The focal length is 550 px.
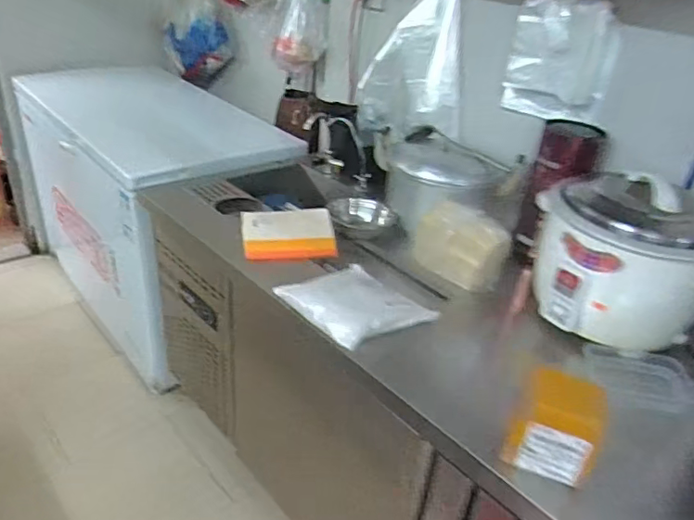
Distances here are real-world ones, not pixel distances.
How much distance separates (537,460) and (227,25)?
231.5cm

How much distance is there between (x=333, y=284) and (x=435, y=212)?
0.947 ft

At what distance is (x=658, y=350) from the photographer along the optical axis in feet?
3.396

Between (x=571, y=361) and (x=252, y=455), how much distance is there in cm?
86.2

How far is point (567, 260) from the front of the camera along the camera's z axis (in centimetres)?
101.9

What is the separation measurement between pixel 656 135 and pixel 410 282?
616 millimetres

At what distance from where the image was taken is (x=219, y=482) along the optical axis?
164.6cm

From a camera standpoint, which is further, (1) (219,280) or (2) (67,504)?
(2) (67,504)

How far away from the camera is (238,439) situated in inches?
59.33

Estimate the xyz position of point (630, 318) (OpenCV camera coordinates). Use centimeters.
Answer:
(56.0, 11.5, 106.6)

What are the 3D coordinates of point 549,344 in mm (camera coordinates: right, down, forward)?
(424, 176, 1130)

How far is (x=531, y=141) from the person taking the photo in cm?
139.0

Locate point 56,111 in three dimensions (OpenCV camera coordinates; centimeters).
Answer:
(-117.2, -59.9, 222.8)

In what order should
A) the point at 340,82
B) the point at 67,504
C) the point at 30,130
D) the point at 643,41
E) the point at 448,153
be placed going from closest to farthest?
the point at 643,41
the point at 448,153
the point at 67,504
the point at 340,82
the point at 30,130

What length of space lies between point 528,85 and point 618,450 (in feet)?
2.786

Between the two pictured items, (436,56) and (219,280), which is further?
(436,56)

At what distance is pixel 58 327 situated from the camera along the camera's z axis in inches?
84.60

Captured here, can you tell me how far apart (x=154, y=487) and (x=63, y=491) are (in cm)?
24.7

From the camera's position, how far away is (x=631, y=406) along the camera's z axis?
1029mm

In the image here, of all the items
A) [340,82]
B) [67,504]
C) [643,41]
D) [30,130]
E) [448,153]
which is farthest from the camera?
[30,130]

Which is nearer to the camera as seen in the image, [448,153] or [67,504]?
[448,153]

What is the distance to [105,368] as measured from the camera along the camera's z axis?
1.992 metres

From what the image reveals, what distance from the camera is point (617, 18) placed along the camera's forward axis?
1142 millimetres
